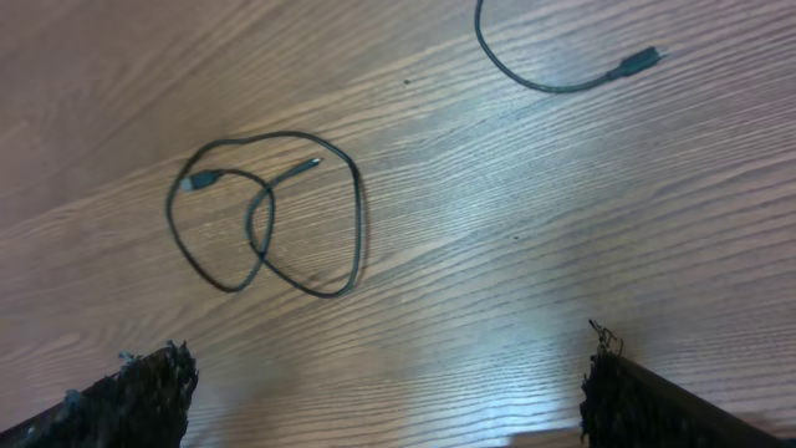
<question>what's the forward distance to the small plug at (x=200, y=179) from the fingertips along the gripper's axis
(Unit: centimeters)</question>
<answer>33.1 cm.</answer>
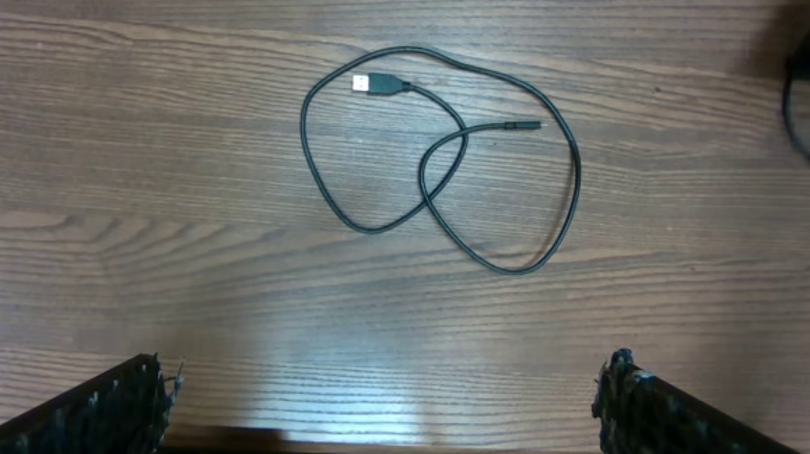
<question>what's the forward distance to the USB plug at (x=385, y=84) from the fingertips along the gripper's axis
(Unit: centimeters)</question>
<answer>31.6 cm.</answer>
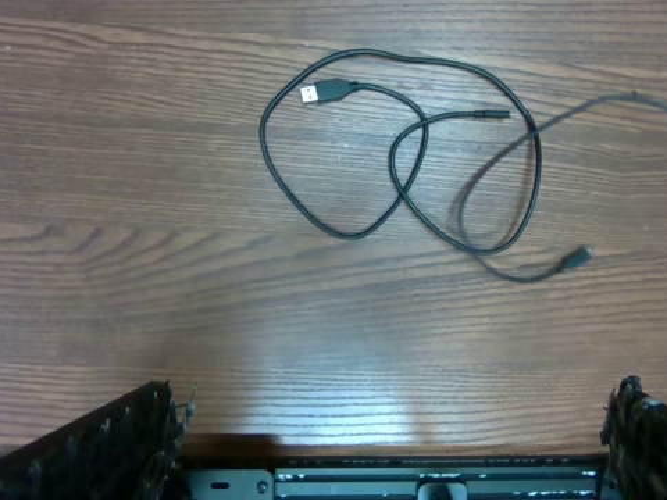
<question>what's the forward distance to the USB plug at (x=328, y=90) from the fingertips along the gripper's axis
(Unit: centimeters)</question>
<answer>31.9 cm.</answer>
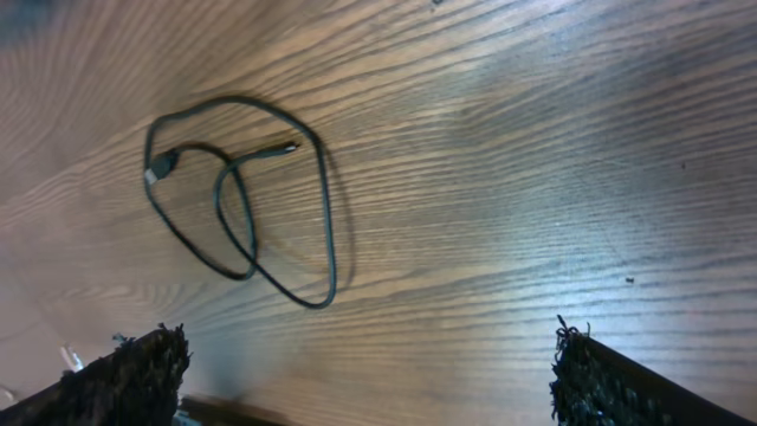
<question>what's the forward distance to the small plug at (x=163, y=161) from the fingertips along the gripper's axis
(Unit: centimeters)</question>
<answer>23.9 cm.</answer>
